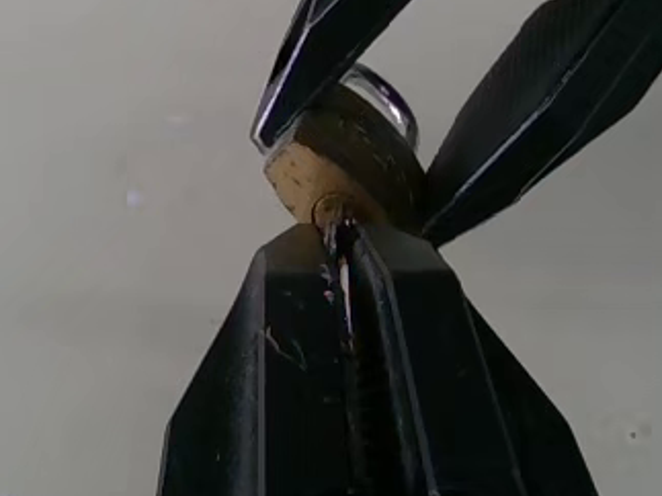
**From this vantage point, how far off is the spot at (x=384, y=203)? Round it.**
Around 10 cm.

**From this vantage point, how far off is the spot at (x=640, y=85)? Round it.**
Around 11 cm.

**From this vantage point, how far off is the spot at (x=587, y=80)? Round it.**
Around 11 cm.

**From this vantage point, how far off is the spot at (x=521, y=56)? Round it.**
Around 12 cm.

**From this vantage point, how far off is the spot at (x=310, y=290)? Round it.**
Around 8 cm.

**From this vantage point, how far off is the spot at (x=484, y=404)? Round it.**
Around 7 cm.

